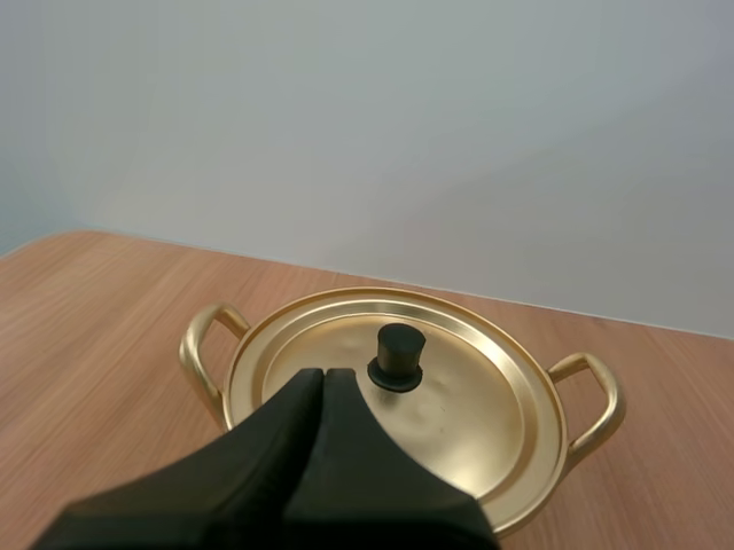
(1) Give the depth of the spot at <154, 89> relative to the camera. I need it in centimetres.
Solution: 37.5
(2) Work out how far the spot at <117, 71> is from the camera's viewpoint. I need it in centimetres.
Solution: 37.1
(3) Quick one: depth of the spot at <638, 244>? I need it in centimetres.
Solution: 39.8
(4) What's the camera depth reading for the spot at <189, 69>? I need it in centimetres.
Solution: 36.3
(5) How far away from the viewer does the spot at <255, 309> sit? I need it in centimetres.
Solution: 37.7
(6) Depth of the spot at <176, 329> from the viewer? I need it in centimetres.
Solution: 34.2
